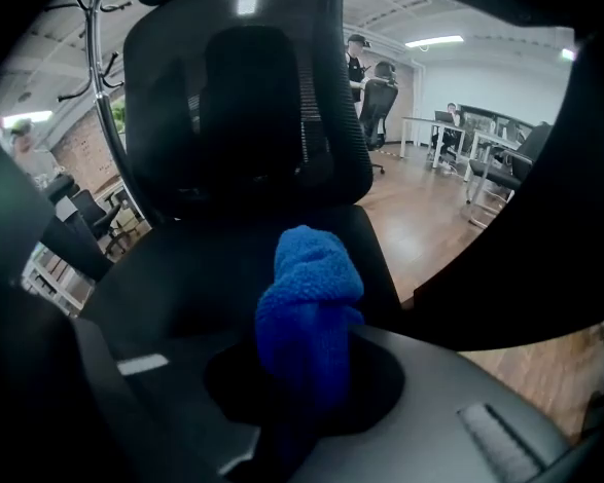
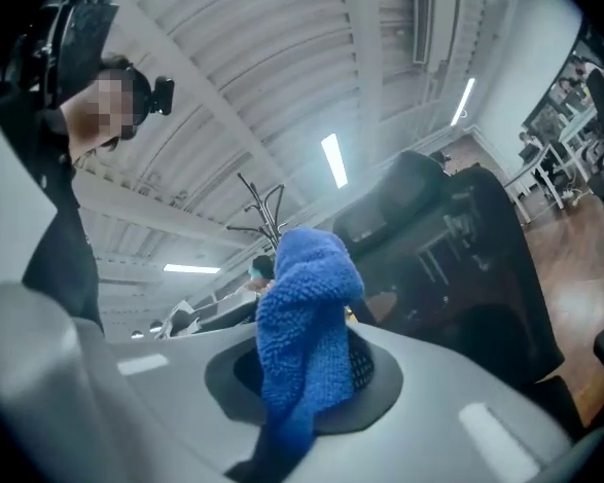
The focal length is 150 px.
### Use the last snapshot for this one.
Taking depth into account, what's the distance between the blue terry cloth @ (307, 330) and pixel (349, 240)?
Close to 403mm.

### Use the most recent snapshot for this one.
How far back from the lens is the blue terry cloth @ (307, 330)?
It's roughly 64mm from the lens.

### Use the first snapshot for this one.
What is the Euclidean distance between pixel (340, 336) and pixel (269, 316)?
Estimated: 36mm.

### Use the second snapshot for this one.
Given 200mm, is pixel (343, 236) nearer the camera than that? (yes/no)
No

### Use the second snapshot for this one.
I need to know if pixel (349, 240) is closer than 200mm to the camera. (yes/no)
No

